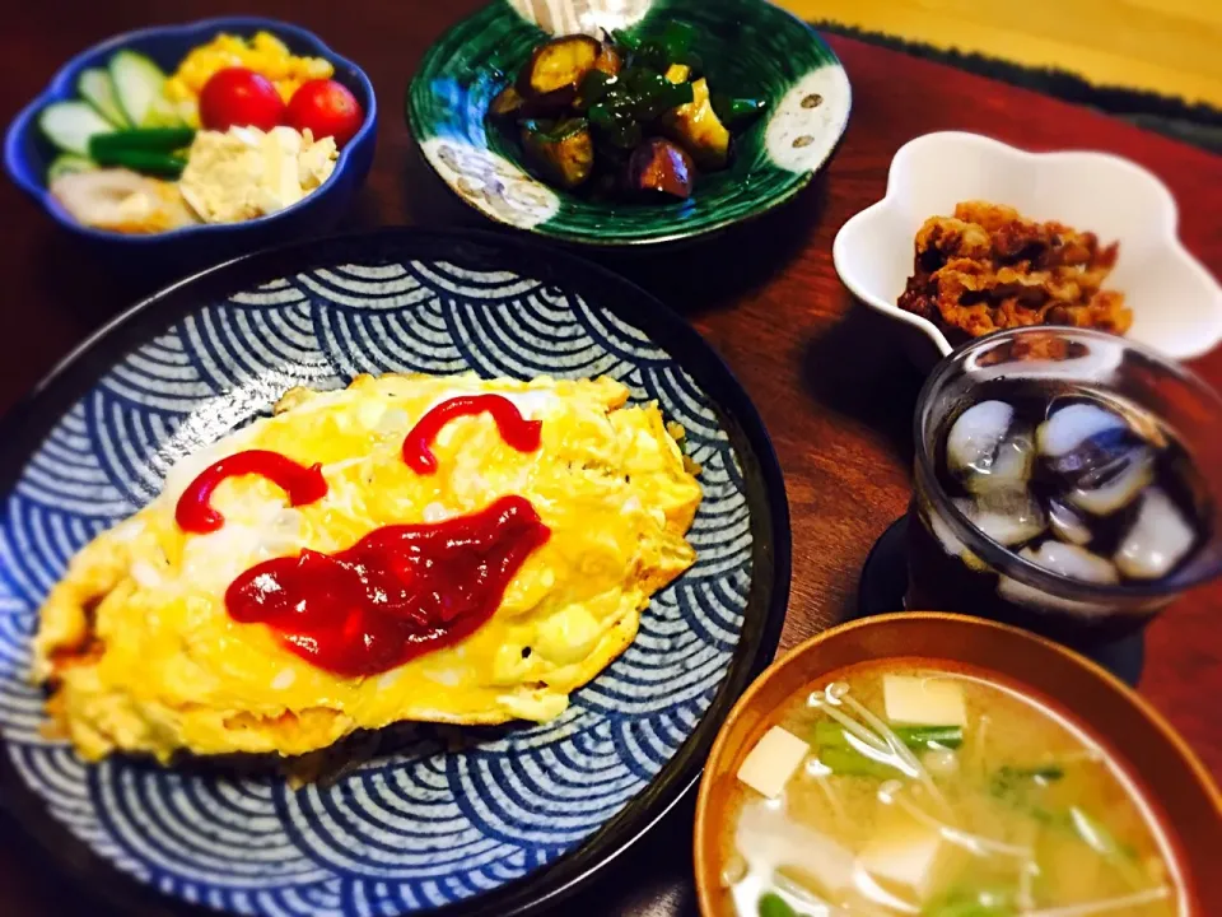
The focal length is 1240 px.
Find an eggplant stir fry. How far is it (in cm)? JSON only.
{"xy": [623, 115], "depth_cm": 46.7}
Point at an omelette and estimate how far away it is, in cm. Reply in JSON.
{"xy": [276, 680], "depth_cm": 35.3}
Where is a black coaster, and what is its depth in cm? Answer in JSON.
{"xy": [894, 586], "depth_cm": 38.4}
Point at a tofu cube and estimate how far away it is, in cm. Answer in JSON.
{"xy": [910, 855], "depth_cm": 31.4}
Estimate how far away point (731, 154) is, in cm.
49.2
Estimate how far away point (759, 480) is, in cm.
38.7
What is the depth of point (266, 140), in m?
0.46
